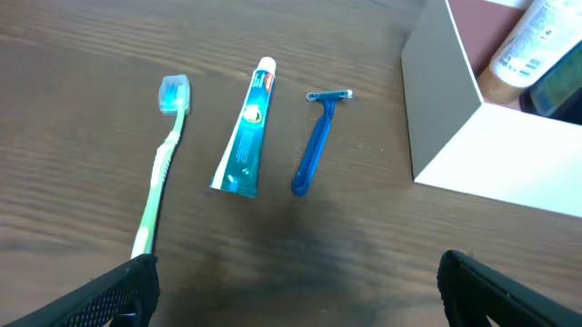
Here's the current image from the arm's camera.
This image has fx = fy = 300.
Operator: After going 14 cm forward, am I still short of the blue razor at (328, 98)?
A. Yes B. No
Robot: A.
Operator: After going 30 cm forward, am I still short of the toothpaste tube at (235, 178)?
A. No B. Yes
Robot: A.
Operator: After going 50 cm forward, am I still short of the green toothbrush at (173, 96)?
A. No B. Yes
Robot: A.
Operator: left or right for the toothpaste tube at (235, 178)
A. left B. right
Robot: A.
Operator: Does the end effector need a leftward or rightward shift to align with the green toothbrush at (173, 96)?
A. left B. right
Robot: A.
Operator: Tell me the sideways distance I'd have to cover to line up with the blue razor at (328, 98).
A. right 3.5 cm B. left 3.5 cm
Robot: A.
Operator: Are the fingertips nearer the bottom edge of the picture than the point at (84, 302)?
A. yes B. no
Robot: B.
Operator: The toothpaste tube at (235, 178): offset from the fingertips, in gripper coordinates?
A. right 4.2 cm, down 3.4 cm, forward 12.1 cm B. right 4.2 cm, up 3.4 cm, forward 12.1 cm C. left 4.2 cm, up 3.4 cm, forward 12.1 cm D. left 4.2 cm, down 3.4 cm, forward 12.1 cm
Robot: D.
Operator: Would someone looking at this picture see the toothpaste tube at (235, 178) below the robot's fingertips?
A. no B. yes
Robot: A.
